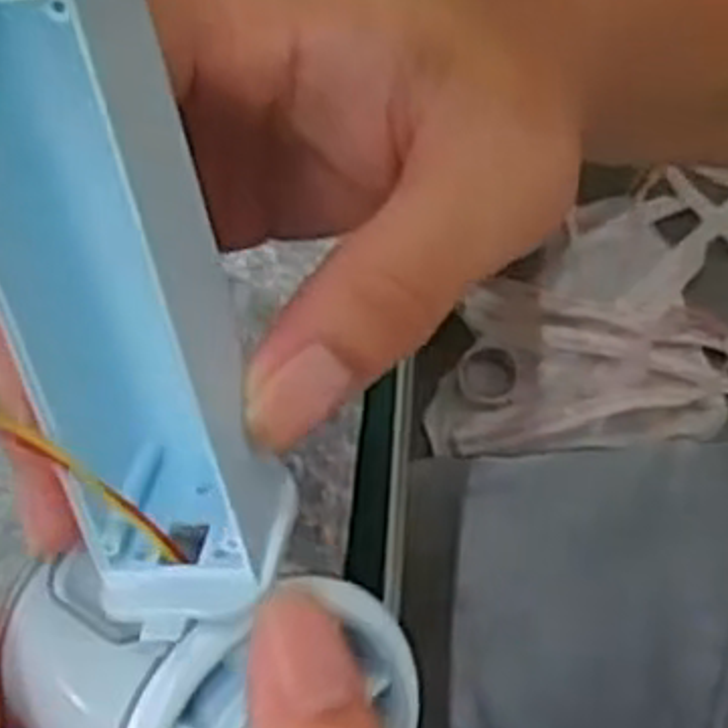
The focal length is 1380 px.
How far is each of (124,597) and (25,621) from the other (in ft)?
0.13

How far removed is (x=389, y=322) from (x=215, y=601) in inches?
1.97

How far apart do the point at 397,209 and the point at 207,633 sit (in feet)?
0.23

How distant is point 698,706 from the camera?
18.05 inches

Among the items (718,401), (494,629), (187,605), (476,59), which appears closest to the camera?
(187,605)

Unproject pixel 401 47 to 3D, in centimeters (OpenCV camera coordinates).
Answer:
(0.6, -5.2, 22.7)

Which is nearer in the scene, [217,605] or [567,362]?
[217,605]

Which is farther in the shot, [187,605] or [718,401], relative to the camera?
[718,401]

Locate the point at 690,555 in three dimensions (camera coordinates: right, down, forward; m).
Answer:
(0.115, 0.067, 0.485)

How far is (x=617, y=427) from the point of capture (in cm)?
108.1

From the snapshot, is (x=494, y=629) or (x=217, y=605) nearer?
(x=217, y=605)

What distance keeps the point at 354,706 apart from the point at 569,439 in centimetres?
87.8

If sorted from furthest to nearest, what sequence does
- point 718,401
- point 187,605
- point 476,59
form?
point 718,401, point 476,59, point 187,605

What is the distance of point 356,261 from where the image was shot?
8.24 inches

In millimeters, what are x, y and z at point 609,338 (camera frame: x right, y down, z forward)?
(197, -20, 1111)

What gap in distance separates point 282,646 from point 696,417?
930 mm

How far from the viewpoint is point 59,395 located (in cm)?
19.9

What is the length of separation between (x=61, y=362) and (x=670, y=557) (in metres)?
0.33

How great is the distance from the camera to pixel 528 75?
228mm

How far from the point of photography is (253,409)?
20.9 cm

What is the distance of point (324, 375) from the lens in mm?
212

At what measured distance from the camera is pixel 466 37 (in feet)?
0.76

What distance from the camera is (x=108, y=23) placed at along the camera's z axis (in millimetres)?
176
